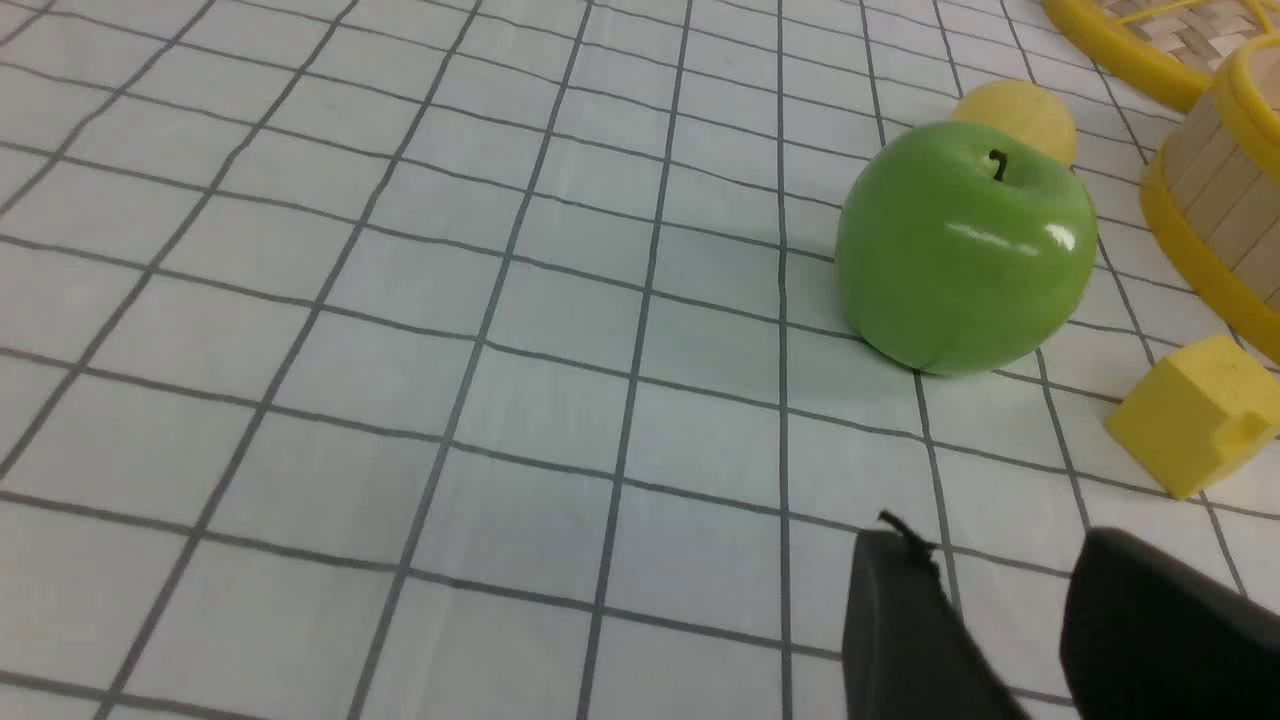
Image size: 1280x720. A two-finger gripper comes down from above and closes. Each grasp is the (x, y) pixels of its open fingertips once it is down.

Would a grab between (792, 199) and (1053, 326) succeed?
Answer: No

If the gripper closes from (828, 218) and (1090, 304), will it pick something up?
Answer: Yes

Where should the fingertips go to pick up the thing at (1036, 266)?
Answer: [[833, 190], [1089, 310]]

